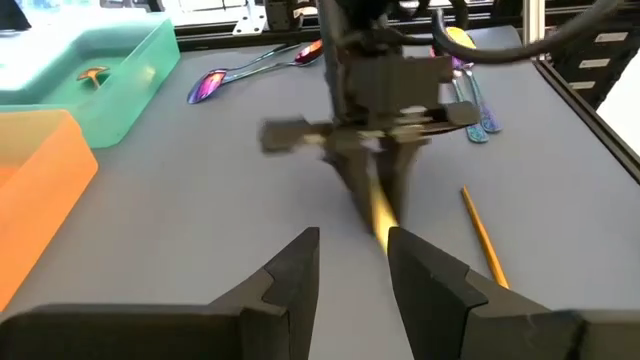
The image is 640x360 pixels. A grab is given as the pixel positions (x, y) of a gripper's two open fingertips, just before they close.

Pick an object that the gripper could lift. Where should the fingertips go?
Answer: [[190, 85], [227, 85]]

